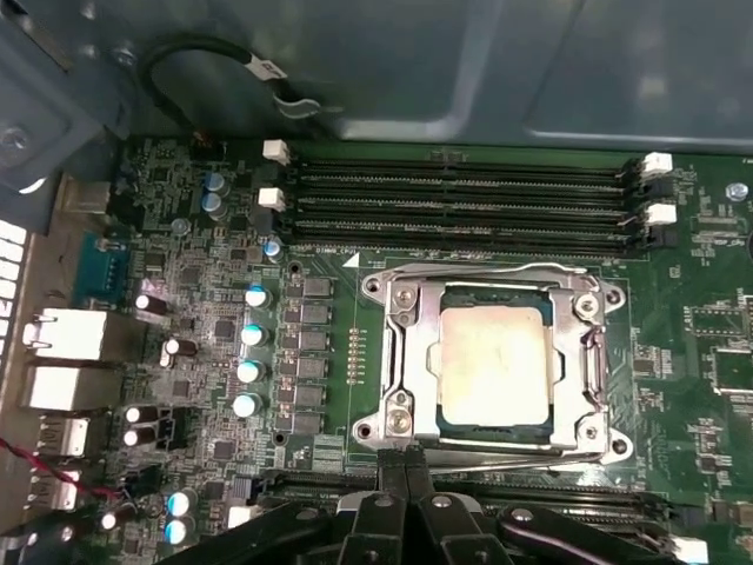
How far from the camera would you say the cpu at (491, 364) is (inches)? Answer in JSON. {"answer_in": 6.7}
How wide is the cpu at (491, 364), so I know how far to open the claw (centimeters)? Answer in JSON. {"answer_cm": 3.9}
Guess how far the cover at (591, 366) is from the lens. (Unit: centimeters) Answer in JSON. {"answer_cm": 17.1}
